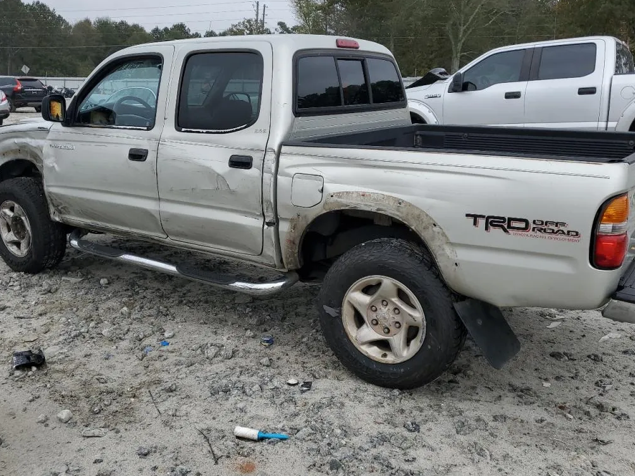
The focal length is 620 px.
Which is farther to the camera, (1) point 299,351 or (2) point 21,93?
(2) point 21,93

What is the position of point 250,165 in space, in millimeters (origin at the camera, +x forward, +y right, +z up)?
(3665, -396, 428)

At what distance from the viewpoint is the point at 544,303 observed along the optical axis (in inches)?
115

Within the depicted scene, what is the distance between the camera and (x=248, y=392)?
11.4 ft

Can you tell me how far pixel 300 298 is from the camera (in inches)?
194

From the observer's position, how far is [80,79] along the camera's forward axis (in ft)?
134

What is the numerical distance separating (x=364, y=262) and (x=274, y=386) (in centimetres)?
89

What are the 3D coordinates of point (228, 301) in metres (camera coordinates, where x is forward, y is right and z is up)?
(4.84, -0.69, -0.49)

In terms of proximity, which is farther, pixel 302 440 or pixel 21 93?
pixel 21 93

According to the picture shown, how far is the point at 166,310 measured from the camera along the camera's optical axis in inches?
183

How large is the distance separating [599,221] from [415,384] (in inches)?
50.3

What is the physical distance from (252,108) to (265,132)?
21cm

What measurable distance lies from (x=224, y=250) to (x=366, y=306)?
3.55 feet

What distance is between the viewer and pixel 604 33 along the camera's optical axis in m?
39.5

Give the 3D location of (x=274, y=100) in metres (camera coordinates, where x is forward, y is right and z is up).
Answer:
(3.67, -0.25, 0.81)

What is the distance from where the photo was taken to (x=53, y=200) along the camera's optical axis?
16.0 feet

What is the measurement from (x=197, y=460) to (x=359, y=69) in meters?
2.81

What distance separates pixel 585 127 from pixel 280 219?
5.80 metres

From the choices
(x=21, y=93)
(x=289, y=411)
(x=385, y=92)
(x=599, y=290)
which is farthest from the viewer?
(x=21, y=93)

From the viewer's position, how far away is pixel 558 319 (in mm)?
4480

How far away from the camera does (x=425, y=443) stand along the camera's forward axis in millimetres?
3013

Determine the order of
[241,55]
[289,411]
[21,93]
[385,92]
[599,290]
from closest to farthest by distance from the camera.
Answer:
1. [599,290]
2. [289,411]
3. [241,55]
4. [385,92]
5. [21,93]

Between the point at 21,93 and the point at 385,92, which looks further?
the point at 21,93
